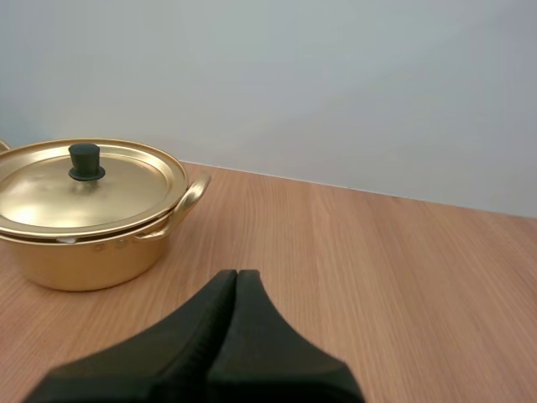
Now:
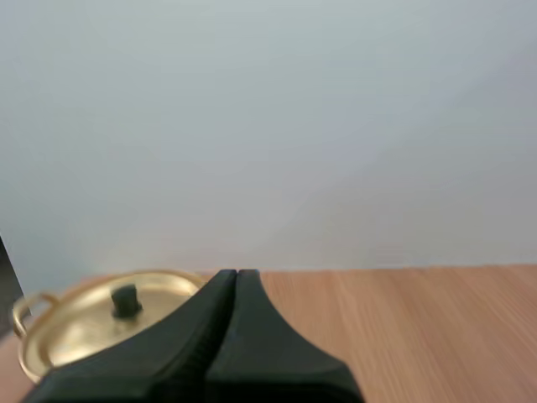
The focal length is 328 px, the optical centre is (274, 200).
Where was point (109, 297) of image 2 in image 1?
[67, 154]
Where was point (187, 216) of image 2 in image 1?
[166, 96]
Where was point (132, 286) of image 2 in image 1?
[96, 148]
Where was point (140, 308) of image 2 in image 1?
[102, 173]
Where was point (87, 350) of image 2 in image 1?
[38, 202]
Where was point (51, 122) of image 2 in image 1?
out of view
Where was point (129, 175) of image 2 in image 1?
[104, 32]
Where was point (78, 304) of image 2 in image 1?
[31, 156]
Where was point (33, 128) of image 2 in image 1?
out of view
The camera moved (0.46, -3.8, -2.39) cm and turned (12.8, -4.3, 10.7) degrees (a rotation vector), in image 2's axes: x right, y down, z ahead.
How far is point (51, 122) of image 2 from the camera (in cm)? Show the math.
Same point in image 1: out of view, so can't triangulate
Estimated depth ~ 44.7 cm
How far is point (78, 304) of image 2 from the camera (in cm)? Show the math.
Same point in image 1: (31, 156)
Lens distortion: small
Corrected for the turn = (31, 156) rotated by (-12.8, 4.3, -10.7) degrees = (68, 271)
Shift in y = 271 - 304 = -33 px
Pixels from centre = 271 - 200 = 71 px
Depth = (focal length * move down - pixels from centre * move ahead) / shift = (328 * (-3.8) - 71 * (-2.39)) / (-33) = (-1246.4 - (-169.69)) / (-33) = -1076.71 / (-33) = 32.6 cm
